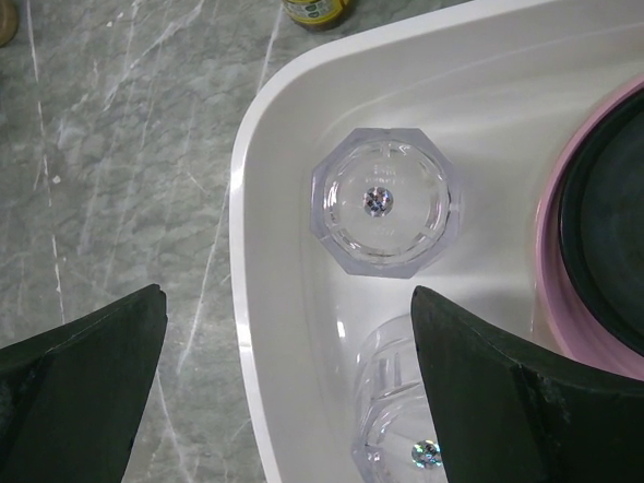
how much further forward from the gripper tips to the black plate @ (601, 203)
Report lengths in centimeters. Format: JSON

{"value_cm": 6.6}

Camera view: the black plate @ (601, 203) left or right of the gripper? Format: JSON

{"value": "right"}

